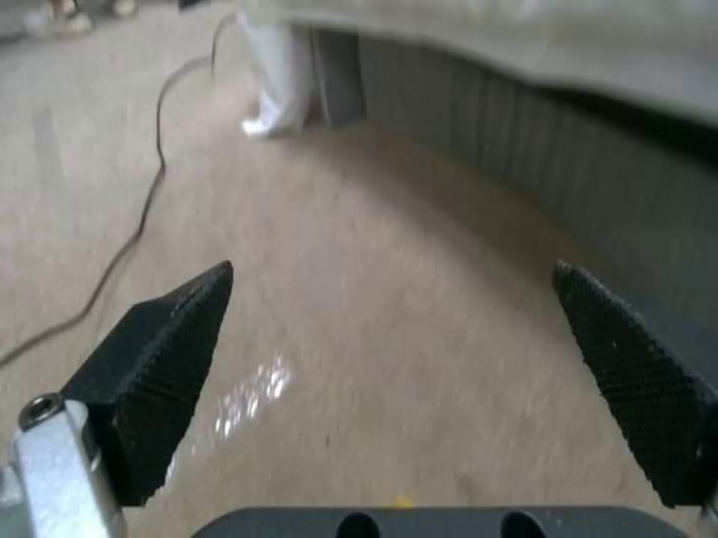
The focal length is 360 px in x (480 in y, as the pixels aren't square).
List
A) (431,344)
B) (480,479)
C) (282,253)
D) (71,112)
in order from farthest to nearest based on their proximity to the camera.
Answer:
(71,112) > (282,253) > (431,344) > (480,479)

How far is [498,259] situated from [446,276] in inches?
3.30

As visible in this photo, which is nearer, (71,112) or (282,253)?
(282,253)

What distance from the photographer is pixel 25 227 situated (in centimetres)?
68.9

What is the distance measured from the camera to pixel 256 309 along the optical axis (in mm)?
529

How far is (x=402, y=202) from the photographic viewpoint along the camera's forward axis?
64.7cm

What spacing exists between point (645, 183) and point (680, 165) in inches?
1.80

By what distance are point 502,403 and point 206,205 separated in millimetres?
567

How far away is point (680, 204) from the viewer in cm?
40.4

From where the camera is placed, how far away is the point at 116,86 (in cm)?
106.0

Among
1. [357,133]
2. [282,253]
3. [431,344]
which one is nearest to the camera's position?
[431,344]

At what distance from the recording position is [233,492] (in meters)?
0.39

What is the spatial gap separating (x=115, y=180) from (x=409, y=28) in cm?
65.4

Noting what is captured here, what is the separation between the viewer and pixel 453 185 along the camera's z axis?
2.169 feet

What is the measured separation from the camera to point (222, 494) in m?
0.38

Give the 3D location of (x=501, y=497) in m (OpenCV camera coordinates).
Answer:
(0.142, 0.174, 0.366)

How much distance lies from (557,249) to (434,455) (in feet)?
1.06

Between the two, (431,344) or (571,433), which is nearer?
(571,433)

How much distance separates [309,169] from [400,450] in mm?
472

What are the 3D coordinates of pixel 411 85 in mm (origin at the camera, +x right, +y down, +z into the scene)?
(100, -267, 714)

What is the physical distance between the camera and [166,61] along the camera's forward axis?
115.7 centimetres

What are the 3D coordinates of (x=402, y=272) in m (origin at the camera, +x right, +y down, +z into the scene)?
(0.063, 0.006, 0.551)

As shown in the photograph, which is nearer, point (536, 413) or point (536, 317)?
point (536, 413)
